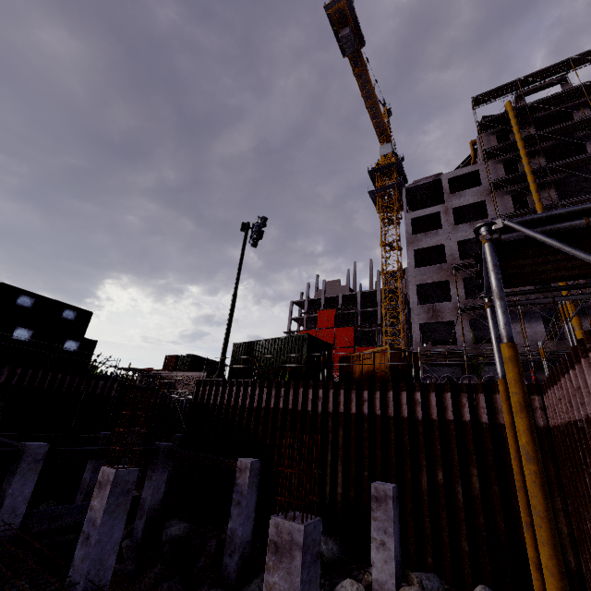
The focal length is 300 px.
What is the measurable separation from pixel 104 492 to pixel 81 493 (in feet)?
37.7

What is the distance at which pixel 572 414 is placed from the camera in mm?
6387

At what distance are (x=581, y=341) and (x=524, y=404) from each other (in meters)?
4.91

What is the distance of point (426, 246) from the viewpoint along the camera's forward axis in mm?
30047

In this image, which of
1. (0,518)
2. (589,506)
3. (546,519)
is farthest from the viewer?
(0,518)

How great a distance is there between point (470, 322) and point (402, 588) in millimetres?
24856

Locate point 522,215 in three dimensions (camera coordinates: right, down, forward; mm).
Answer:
(19575, -6897, 25516)

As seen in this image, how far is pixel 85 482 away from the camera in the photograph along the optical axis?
1488cm

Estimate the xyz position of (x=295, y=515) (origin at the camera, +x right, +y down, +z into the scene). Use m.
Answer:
(-0.01, 3.37, 4.52)

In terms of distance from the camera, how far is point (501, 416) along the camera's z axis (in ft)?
31.0

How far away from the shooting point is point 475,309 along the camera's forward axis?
982 inches

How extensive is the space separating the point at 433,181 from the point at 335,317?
34.9 m

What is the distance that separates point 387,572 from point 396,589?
0.37 metres

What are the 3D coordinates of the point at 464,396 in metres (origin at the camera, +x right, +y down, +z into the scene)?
(5.82, 3.48, 10.16)

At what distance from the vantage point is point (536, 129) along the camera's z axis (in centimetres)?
3061

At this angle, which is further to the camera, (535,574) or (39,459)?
(39,459)

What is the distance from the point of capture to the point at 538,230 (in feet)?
7.38

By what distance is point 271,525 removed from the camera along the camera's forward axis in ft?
15.0

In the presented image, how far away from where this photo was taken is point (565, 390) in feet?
21.6

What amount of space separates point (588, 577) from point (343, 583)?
19.6 feet

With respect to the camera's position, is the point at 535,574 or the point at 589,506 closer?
the point at 535,574

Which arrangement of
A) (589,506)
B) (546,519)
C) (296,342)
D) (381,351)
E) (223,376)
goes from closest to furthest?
(546,519)
(589,506)
(381,351)
(296,342)
(223,376)

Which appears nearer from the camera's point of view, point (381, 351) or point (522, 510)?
point (522, 510)
